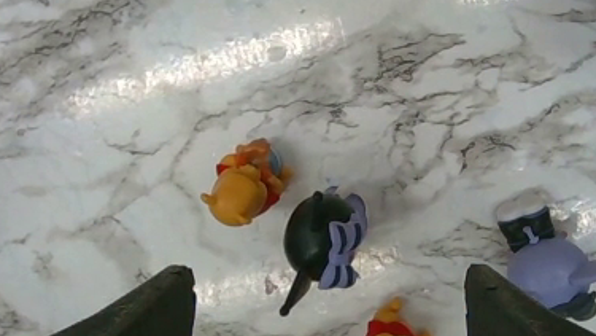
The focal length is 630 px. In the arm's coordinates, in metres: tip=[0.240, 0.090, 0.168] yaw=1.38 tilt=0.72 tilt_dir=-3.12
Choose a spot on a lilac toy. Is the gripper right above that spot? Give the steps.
Lilac toy: pixel (550, 266)
Spot straight below the gripper: (400, 184)
Gap right in the picture ≈ 0.067 m
Gap up in the picture ≈ -0.029 m
Picture right, in the arm's axes = (cos(yaw), sin(yaw)) = (cos(1.38), sin(1.38)) = (0.190, 0.982)
Picture up, in the arm's axes = (-sin(yaw), cos(yaw)) = (-0.982, 0.190)
Move = gap right · picture right + gap up · picture up = 0.067 · (0.190, 0.982) + (-0.029) · (-0.982, 0.190) = (0.041, 0.060) m
Goal = tip + move = (0.240, 0.090) + (0.041, 0.060) = (0.281, 0.150) m
Distance to move = √(0.041² + 0.060²) = 0.073 m
Lined up (within 0.02 m)? 0.073 ≥ 0.02, so no
